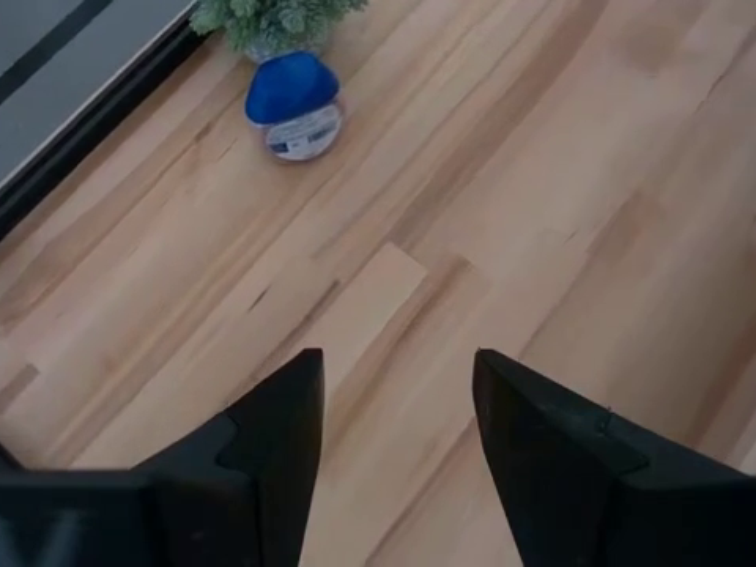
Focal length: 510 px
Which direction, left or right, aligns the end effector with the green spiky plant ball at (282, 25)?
left
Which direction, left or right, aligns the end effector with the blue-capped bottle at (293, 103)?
left
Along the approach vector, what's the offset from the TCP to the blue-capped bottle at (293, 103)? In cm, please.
28.3 cm ahead.
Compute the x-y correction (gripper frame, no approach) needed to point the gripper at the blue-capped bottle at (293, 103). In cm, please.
It's 5.6 cm to the left and 5.6 cm up.
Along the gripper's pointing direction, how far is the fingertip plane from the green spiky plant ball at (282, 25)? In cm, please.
31.3 cm from the fingertips.
